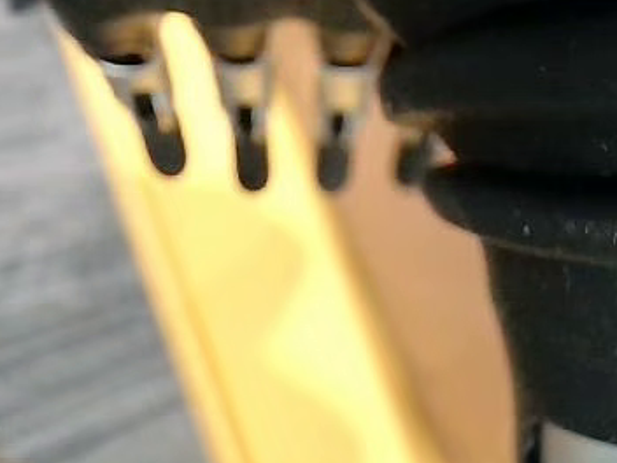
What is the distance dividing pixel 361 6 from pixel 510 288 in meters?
0.044

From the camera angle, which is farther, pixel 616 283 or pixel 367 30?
pixel 367 30

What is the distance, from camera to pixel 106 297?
19.86 inches

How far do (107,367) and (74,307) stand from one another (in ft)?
0.217

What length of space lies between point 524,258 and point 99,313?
497 mm

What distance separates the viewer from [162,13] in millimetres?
98

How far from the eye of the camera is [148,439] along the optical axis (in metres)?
0.483

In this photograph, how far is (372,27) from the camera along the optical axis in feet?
0.327

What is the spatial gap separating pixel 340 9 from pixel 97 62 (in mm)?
58

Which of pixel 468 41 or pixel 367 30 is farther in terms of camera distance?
pixel 367 30

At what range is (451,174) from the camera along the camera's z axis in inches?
2.71

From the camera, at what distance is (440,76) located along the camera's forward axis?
0.211 feet

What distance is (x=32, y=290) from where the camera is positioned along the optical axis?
18.75 inches

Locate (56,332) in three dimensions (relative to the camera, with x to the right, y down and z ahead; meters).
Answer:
(-0.237, 0.095, 0.475)

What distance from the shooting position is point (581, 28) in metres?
0.053

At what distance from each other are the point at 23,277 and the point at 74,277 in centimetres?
4.5

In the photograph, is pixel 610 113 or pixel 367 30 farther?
pixel 367 30

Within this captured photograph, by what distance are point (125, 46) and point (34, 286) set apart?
43.9cm

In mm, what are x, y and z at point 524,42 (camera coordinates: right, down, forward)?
(21, -18, 56)

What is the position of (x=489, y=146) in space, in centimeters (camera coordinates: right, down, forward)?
(2.1, -1.0, 6.5)

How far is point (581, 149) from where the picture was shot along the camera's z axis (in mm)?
57
